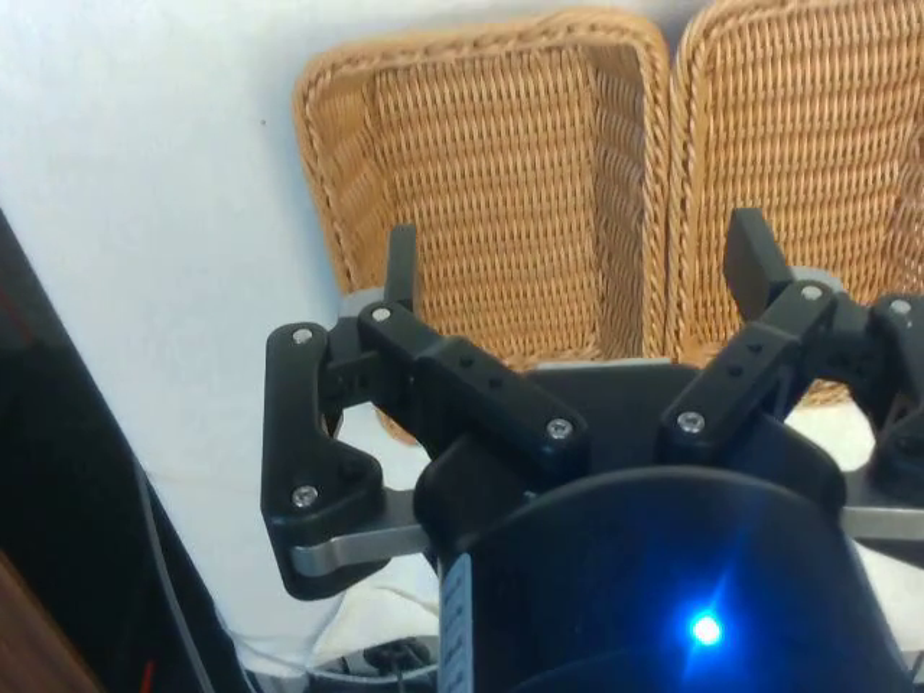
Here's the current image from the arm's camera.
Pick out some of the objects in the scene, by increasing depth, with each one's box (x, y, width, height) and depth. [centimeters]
- wicker basket: [666, 0, 258, 364], 52.1 cm
- wicker basket: [295, 10, 373, 358], 54.1 cm

